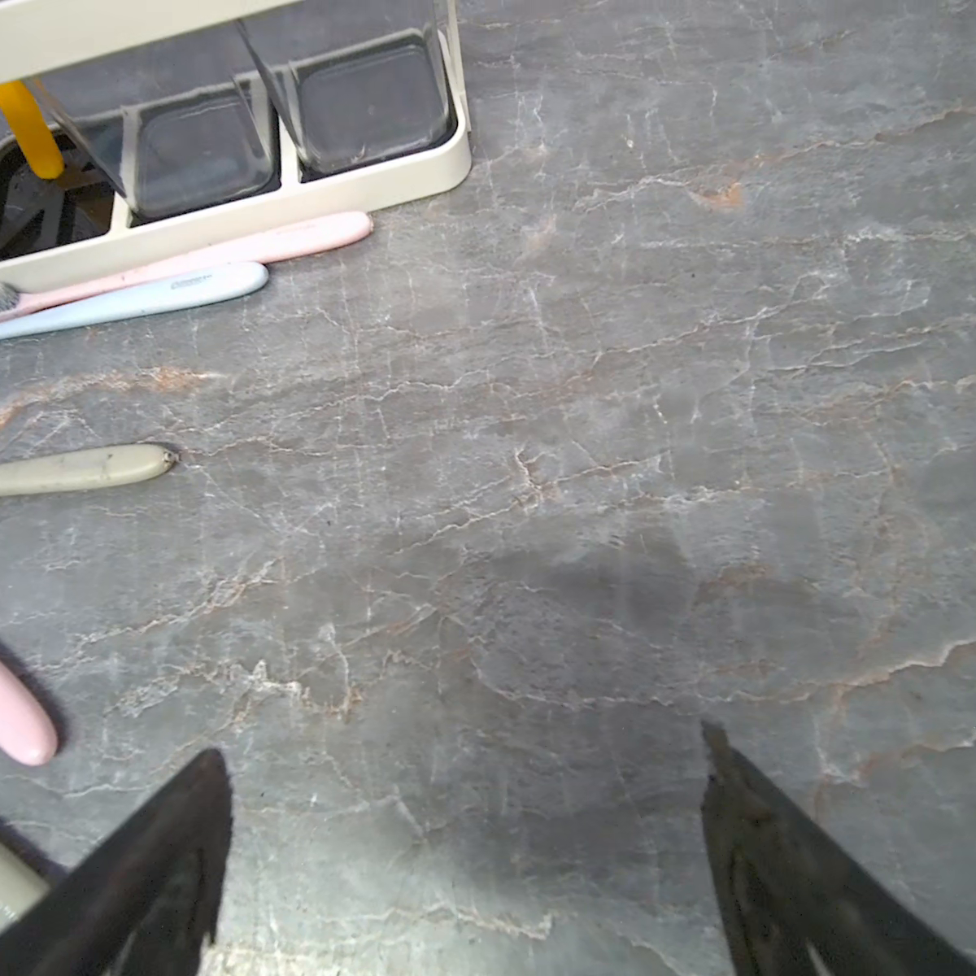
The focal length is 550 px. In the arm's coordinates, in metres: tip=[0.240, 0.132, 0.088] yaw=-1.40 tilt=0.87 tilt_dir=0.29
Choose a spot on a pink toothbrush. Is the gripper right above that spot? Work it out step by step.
Pink toothbrush: at (200, 258)
Going straight down, the gripper lands at: (499, 760)
Gap right in the picture: about -0.128 m
Gap up in the picture: about 0.186 m
Picture right, in the arm's axes = (cos(yaw), sin(yaw)) = (cos(-1.40), sin(-1.40)) = (0.170, -0.985)
Picture up, in the arm's axes = (-sin(yaw), cos(yaw)) = (0.985, 0.170)
Move = gap right * picture right + gap up * picture up = -0.128 * (0.170, -0.985) + 0.186 * (0.985, 0.170) = (0.161, 0.158) m
Goal = tip + move = (0.240, 0.132) + (0.161, 0.158) = (0.401, 0.290) m
Length of the move = sqrt(0.161^2 + 0.158^2) = 0.226 m
Lined up (within 0.02 m)? 0.226 >= 0.02, so no
